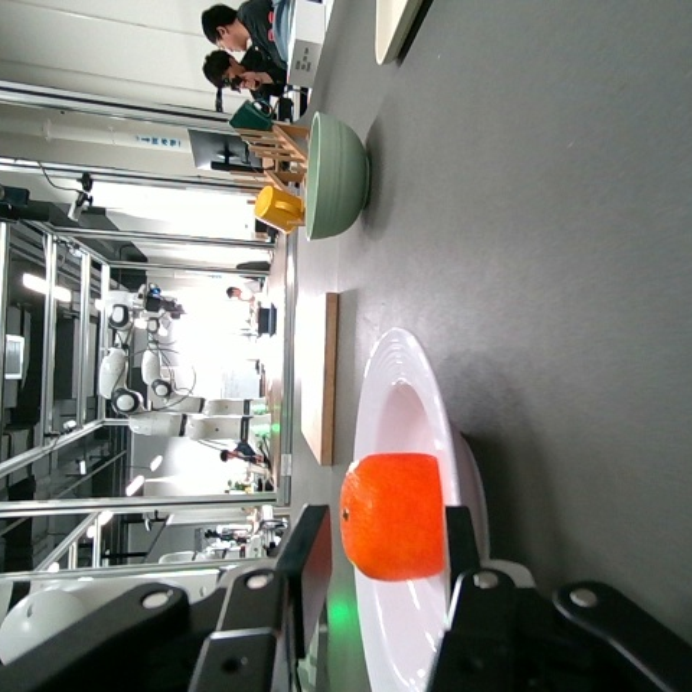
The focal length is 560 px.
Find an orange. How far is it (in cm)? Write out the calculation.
Pixel: (392, 515)
Edges: (392, 453), (392, 581)
Size in pixels = 581 − 453 = 128 px
True size ≈ 6.3 cm
Depth = focal length × true size / size in pixels = 560 × 6.3 / 128 = 27.6 cm
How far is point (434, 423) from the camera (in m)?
0.24
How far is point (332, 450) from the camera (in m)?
0.76
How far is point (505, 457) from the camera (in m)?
0.25
